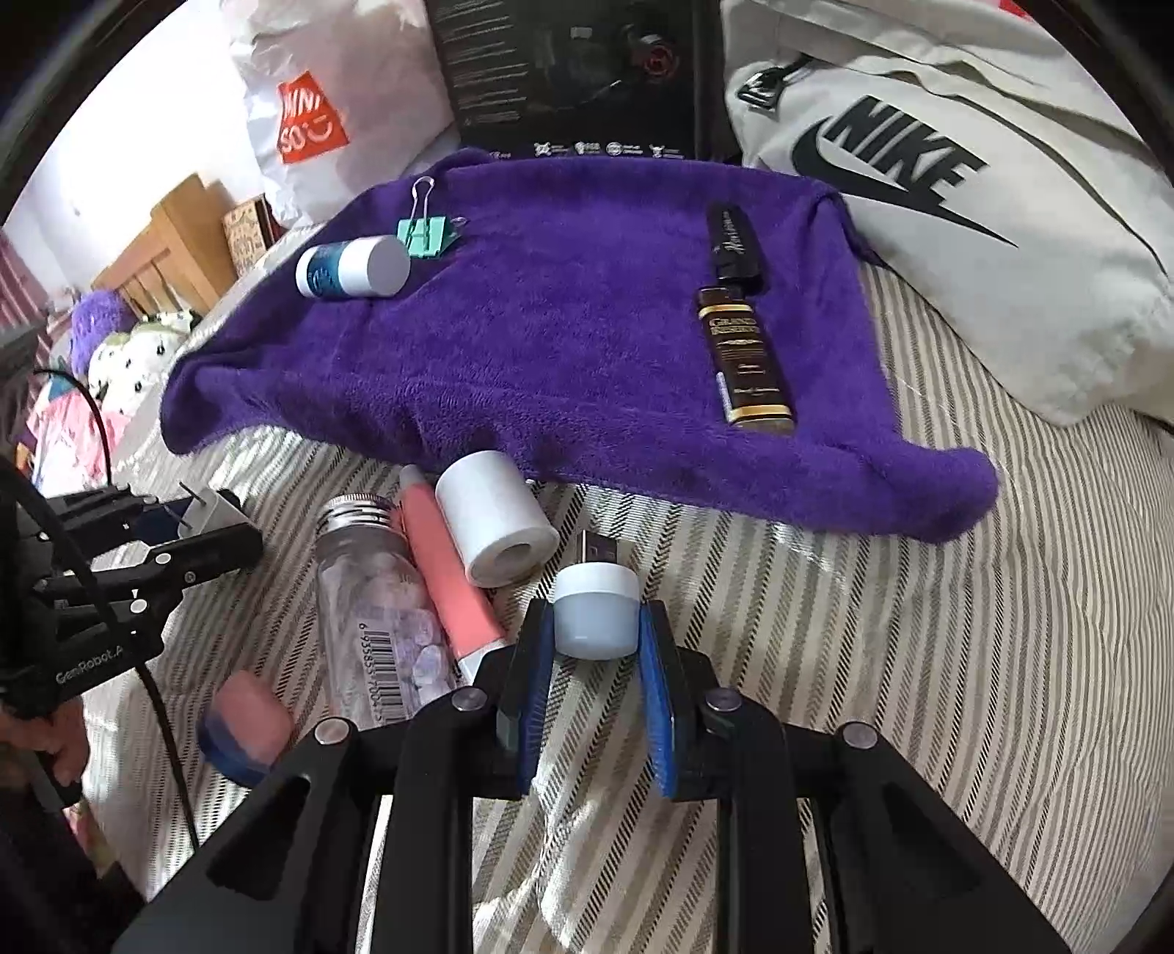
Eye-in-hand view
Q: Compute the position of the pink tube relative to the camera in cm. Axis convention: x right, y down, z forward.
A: (-3.6, 3.6, 12.3)
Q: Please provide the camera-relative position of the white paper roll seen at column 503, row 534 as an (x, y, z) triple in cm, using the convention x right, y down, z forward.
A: (-2.4, 0.9, 11.7)
